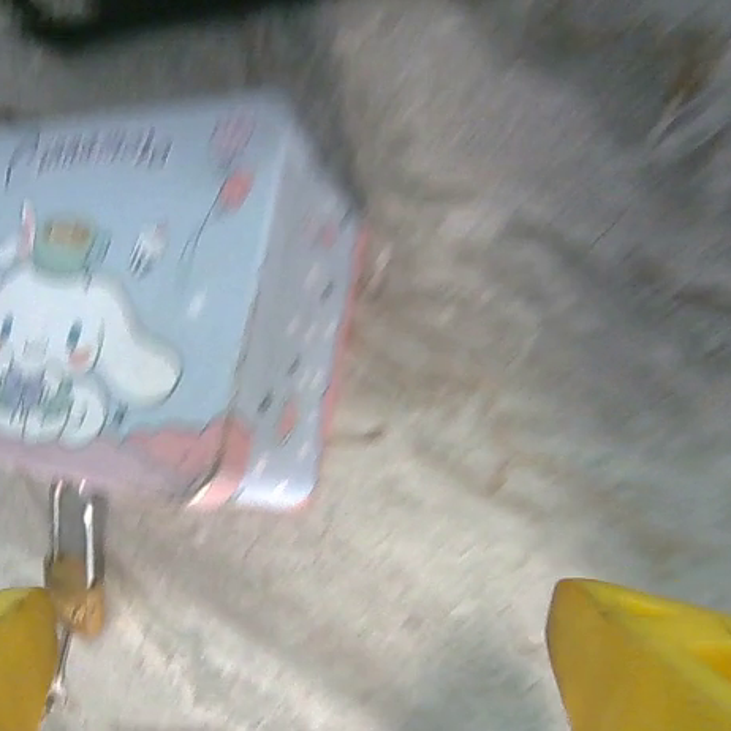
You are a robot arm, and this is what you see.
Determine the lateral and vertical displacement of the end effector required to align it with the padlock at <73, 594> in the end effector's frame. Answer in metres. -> left 0.091 metres, down 0.113 metres
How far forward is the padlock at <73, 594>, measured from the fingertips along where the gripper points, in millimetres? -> approximately 119 millimetres
